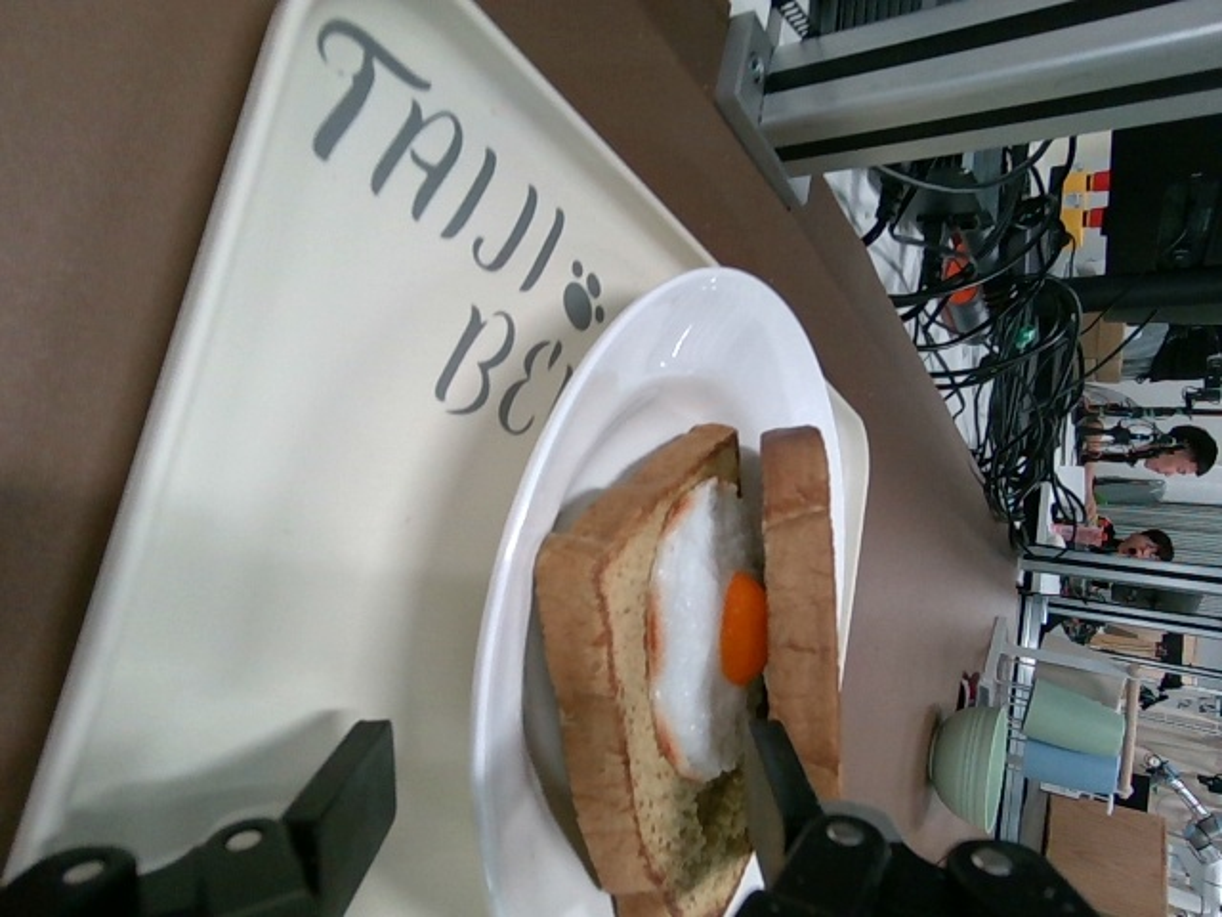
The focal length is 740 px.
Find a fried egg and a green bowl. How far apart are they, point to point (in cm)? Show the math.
Fried egg: pixel (707, 545), depth ≈ 22.0 cm
Green bowl: pixel (969, 740), depth ≈ 70.0 cm
Difference across the image ≈ 38.9 cm
Depth difference = 70.0 - 22.0 = 48.0 cm
Straight-line distance = √(difference across the image² + depth difference²) = √(38.9² + 48.0²) = 61.8 cm
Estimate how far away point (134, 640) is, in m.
0.127
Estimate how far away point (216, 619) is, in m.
0.138
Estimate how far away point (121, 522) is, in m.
0.125
